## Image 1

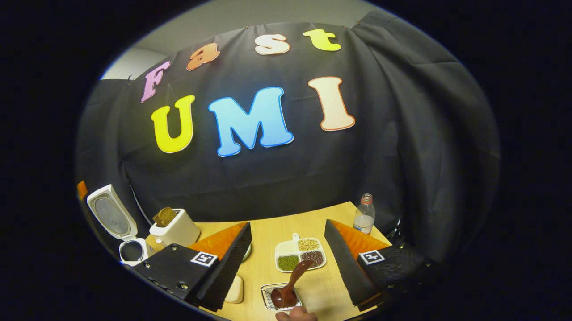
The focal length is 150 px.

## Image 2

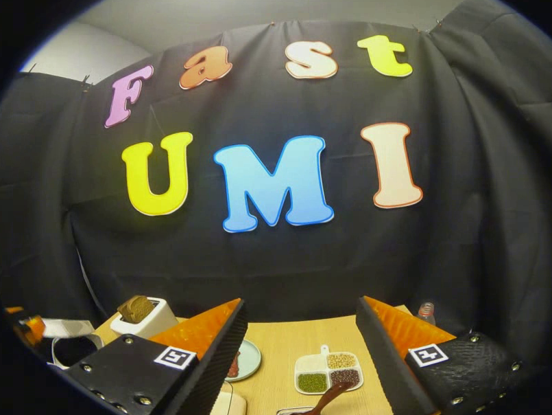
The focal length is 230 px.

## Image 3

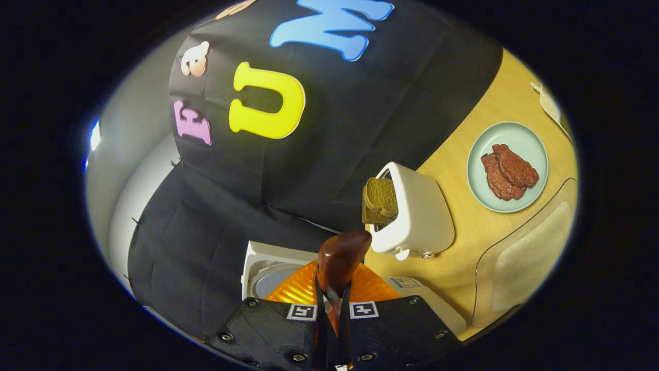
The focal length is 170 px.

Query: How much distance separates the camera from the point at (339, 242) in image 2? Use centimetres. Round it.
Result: 62 cm from the camera.
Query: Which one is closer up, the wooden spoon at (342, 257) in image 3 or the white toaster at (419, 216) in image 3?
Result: Closer: the wooden spoon
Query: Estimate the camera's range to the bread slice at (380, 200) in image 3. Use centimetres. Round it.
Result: 32 cm from the camera.
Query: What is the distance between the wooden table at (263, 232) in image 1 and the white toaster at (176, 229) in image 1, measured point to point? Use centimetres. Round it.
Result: Roughly 36 cm in a straight line.
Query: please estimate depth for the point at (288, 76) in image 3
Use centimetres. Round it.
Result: Estimated at 35 cm.
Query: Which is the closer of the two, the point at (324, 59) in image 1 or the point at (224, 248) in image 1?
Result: The closer one is the point at (224, 248) in image 1.
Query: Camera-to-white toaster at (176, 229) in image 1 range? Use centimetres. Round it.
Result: Somewhere near 36 cm.
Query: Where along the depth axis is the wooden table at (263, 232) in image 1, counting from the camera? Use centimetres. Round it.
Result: Looks like 51 cm.
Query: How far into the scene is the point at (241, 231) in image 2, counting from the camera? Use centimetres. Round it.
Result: 66 cm from the camera.
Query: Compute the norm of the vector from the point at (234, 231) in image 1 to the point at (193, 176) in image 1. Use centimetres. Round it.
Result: Close to 62 cm.
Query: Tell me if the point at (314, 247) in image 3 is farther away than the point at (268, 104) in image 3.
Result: yes
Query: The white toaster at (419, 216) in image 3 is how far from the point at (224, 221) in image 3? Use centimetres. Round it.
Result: Somewhere around 103 cm.
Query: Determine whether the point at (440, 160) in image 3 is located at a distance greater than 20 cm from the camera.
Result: yes
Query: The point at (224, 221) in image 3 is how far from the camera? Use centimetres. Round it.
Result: 87 cm, roughly.
